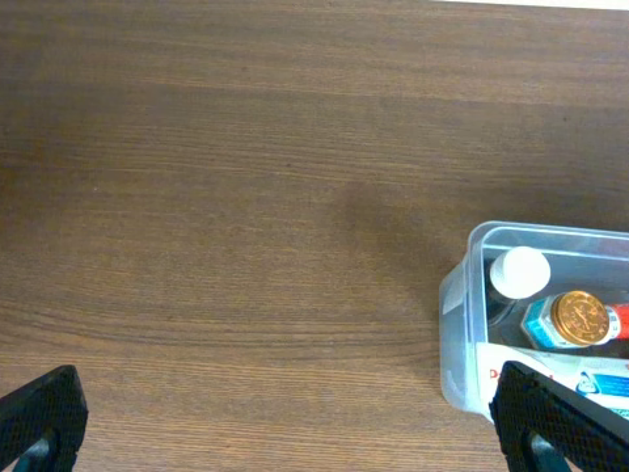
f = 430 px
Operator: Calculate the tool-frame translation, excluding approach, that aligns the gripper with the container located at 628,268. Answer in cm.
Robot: Right: 26.1cm, down: 9.4cm
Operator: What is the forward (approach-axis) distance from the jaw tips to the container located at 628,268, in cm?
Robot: About 21.4cm
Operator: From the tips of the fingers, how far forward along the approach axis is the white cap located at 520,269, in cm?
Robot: About 15.9cm
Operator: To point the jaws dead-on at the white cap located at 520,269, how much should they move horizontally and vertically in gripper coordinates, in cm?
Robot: Right: 14.3cm, down: 6.3cm
